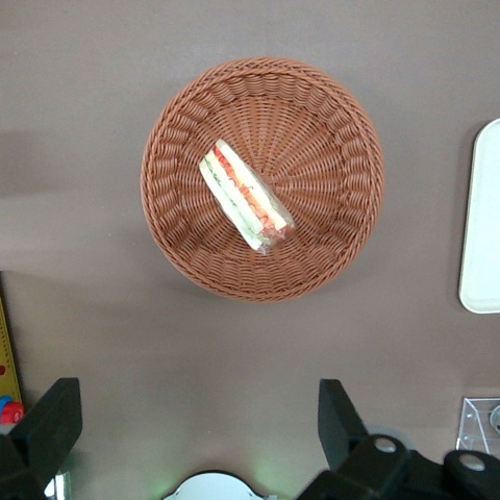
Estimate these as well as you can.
- How far left or right should I steer the arm to line up with the sandwich?
- 1.1 inches to the right
- Give the along-axis distance from the fingertip plane to the sandwich.
- About 11.8 inches
- sideways move needed to align with the basket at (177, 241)?
- 2.3 inches to the left
- Tell me the along-axis distance from the gripper's tips to the basket.
- About 14.6 inches
- As viewed from the wrist camera, by how much is the basket above or below the gripper's line?
- 0.4 inches up
- in gripper frame, up/down to the sandwich?
- 2.7 inches up
